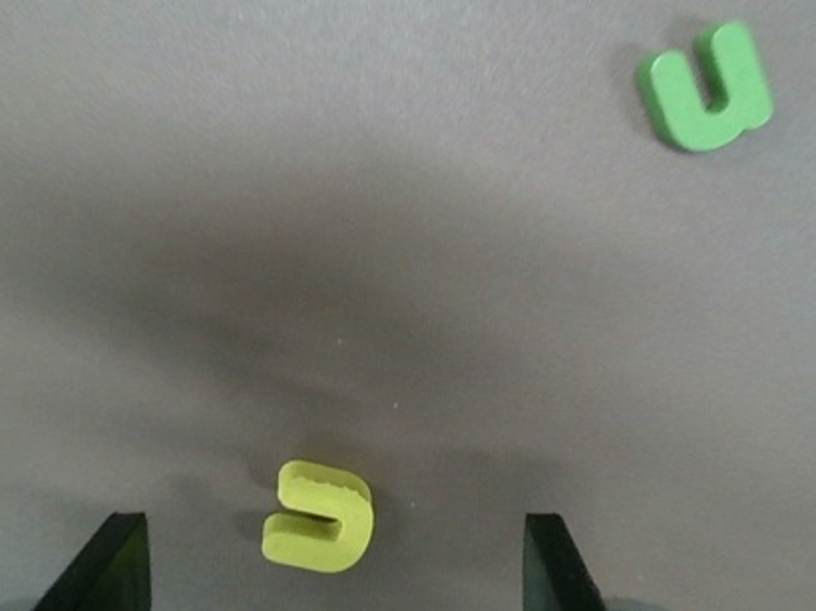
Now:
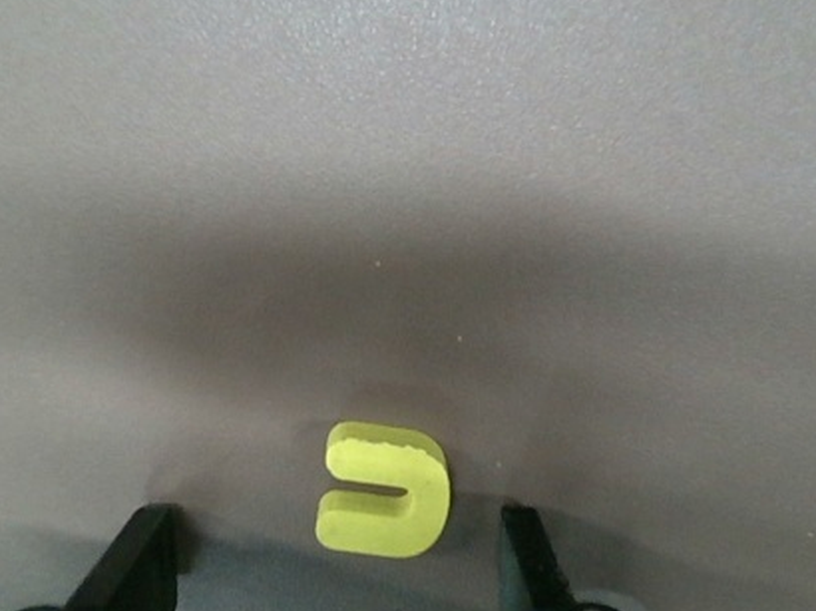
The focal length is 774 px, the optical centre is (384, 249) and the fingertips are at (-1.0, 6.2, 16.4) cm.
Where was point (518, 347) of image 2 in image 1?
[441, 416]
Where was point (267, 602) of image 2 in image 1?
[213, 597]
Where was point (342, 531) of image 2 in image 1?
[283, 548]
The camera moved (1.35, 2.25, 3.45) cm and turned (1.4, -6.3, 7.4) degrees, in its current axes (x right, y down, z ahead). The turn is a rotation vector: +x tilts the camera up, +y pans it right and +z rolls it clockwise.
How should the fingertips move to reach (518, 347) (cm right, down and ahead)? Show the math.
Match in image 1: (441, 416)
Lens distortion: small
With the camera's turn undone = (441, 416) rotated by (-1.4, 6.3, -7.4) degrees = (551, 424)
Disparity in y = 424 − 347 = 77 px
Pixels from centre = 424 − 249 = 175 px
Depth = (focal length × move down − pixels from centre × move ahead) / disparity = (774 × 2.25 − 175 × 3.45) / 77 = (1741.5 − 603.75) / 77 = 1137.75 / 77 = 14.8 cm
Right of the camera = (x − centre x) × depth / focal length = (518 − 384) × 14.8 / 774 = 2.6 cm
Down from the camera = (y − centre y) × depth / focal length = (347 − 249) × 14.8 / 774 = 1.9 cm
From the fingertips = (right, down, depth) − fingertips = (2.6, 1.9, 14.8) − (-1.0, 6.2, 16.4) = (3.6, -4.3, -1.6) cm
Would closing now pinch that exact spot? no
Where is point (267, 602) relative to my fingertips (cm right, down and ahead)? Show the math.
Match in image 1: (213, 597)
Lens distortion: small
With the camera's turn undone = (213, 597) rotated by (-1.4, 6.3, -7.4) degrees = (346, 628)
Disparity in x = 346 − 267 = 79 px
Pixels from centre = 346 − 384 = -38 px
Depth = (focal length × move right − pixels from centre × move ahead) / disparity = (774 × 1.35 − (-38) × 3.45) / 79 = (1044.9 − (-131.1)) / 79 = 1176 / 79 = 14.9 cm
Right of the camera = (x − centre x) × depth / focal length = (267 − 384) × 14.9 / 774 = -2.3 cm
Down from the camera = (y − centre y) × depth / focal length = (602 − 249) × 14.9 / 774 = 6.8 cm
From the fingertips = (right, down, depth) − fingertips = (-2.3, 6.8, 14.9) − (-1.0, 6.2, 16.4) = (-1.3, 0.6, -1.5) cm
Would closing now pinch that exact spot? yes
